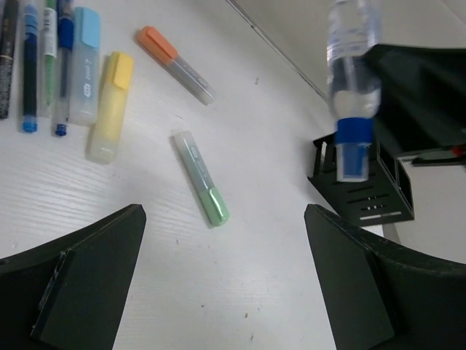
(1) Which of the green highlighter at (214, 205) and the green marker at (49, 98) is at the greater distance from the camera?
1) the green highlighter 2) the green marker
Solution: 1
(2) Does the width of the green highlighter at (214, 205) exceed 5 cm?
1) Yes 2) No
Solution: 2
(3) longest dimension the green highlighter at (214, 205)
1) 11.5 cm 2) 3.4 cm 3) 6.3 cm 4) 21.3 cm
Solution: 1
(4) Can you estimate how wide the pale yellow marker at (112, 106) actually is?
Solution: 2.3 cm
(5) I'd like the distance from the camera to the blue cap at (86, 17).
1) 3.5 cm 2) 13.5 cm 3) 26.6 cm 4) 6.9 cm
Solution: 3
